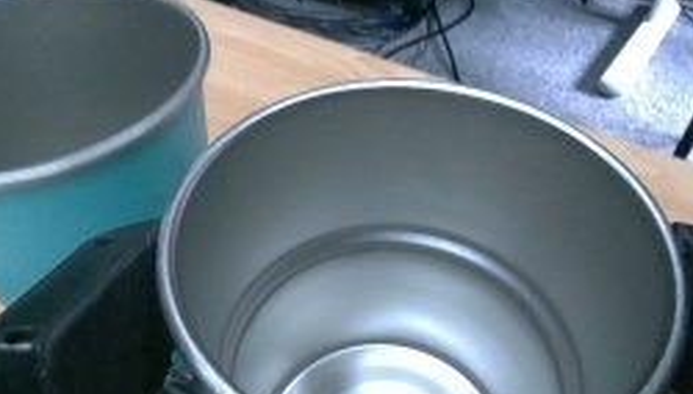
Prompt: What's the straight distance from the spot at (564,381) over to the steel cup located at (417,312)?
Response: 40 mm

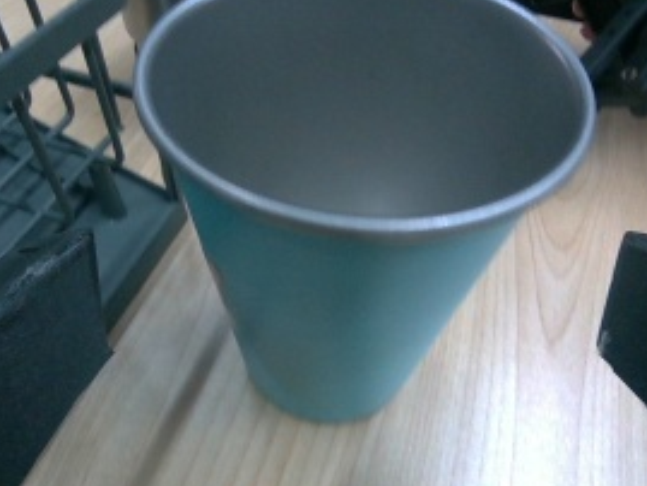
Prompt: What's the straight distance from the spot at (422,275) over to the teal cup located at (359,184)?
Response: 81 mm

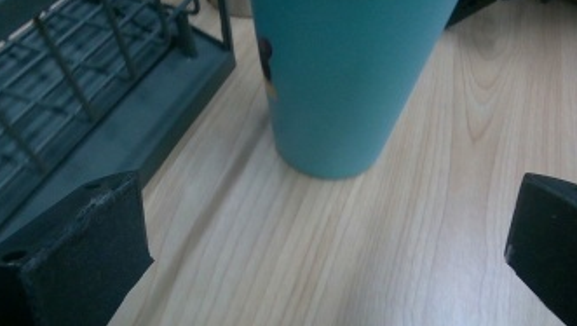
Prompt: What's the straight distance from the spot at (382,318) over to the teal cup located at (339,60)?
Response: 103 mm

